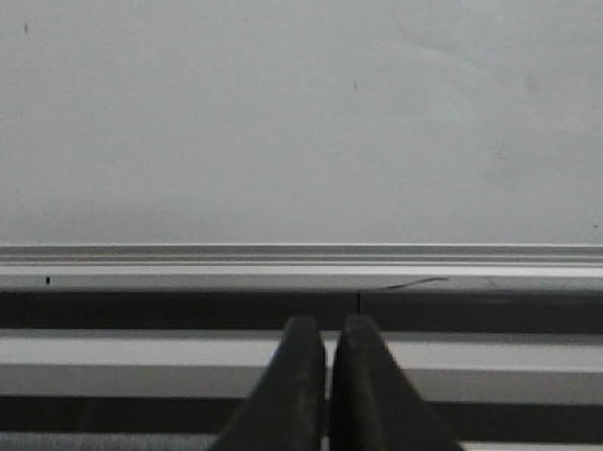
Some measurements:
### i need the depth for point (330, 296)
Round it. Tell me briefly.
Point (330, 296) lies at roughly 27 cm from the camera.

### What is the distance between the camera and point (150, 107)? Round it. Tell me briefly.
The distance from the camera to point (150, 107) is 23 cm.

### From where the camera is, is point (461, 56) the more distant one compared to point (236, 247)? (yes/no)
no

